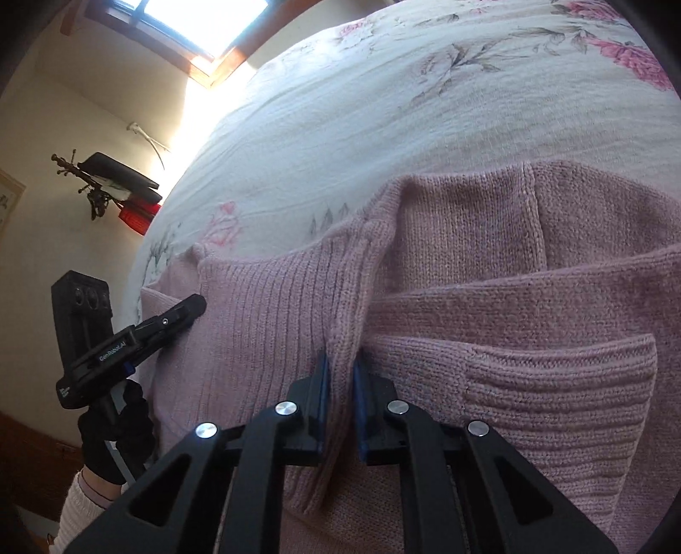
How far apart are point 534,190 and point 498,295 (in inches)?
1.98

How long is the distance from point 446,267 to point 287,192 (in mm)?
168

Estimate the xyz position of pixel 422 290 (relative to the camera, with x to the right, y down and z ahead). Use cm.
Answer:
(3.6, 0.0, 11.3)

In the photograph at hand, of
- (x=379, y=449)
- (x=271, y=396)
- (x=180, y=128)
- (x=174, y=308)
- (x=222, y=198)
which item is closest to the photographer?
(x=379, y=449)

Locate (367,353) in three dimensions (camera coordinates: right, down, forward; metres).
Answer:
(0.012, 0.029, 0.122)

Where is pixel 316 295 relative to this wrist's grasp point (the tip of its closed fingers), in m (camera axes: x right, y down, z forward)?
(-0.014, -0.034, 0.009)

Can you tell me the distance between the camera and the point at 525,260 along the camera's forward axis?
85 millimetres

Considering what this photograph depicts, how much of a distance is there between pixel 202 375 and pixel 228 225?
15.8 centimetres

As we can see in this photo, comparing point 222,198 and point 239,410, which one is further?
point 222,198

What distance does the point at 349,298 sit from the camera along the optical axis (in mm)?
123

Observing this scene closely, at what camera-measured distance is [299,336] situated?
0.455 ft

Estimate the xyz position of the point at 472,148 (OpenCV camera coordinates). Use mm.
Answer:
(75, -81, 120)

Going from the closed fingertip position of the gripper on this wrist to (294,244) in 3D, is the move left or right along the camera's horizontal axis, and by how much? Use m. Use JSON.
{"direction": "left", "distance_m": 0.036}

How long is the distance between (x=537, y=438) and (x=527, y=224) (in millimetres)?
84

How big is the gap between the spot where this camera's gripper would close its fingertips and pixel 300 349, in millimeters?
25

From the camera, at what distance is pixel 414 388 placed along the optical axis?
0.333ft

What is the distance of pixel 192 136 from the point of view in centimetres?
174.4

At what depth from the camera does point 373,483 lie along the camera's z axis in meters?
0.10

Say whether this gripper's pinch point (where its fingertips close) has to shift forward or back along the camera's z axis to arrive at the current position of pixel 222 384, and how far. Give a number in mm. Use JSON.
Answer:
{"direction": "forward", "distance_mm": 35}

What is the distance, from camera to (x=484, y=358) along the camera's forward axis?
3.41 inches

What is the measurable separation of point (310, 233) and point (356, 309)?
8.8cm

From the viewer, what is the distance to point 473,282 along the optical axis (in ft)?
0.33

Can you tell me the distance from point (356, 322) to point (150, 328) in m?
0.18

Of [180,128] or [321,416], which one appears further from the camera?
[180,128]

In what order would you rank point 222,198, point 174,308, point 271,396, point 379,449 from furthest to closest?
point 222,198
point 174,308
point 271,396
point 379,449

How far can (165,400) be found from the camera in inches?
7.97

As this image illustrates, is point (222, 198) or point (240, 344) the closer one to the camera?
point (240, 344)
